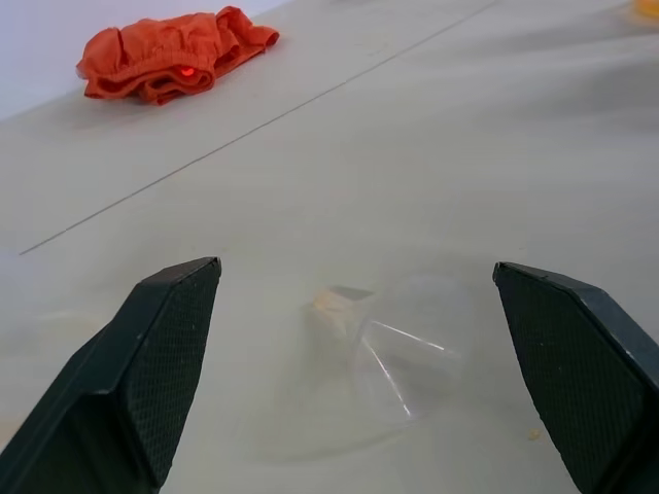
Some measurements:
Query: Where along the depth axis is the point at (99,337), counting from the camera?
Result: Depth: 6.4 centimeters.
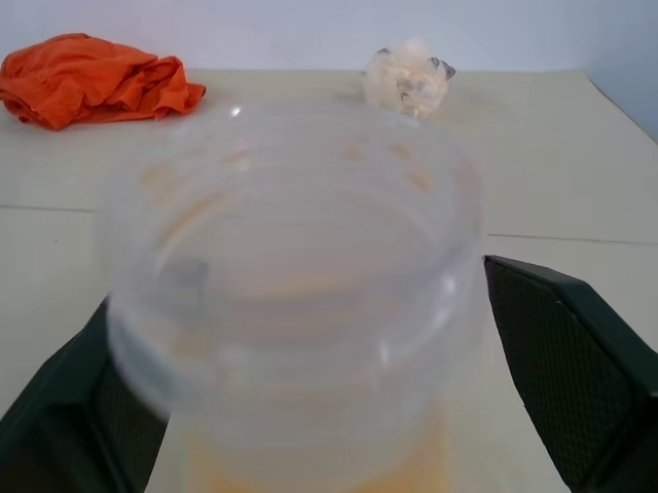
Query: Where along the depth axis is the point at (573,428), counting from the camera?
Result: Depth: 6.7 centimeters.
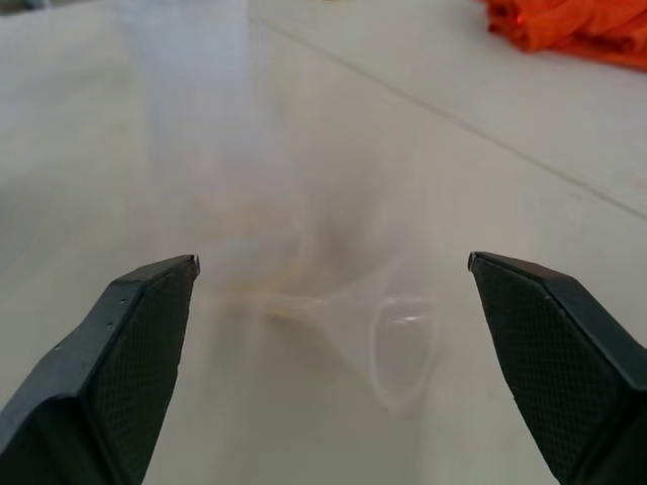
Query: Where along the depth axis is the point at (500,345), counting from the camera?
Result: Depth: 8.7 centimeters.
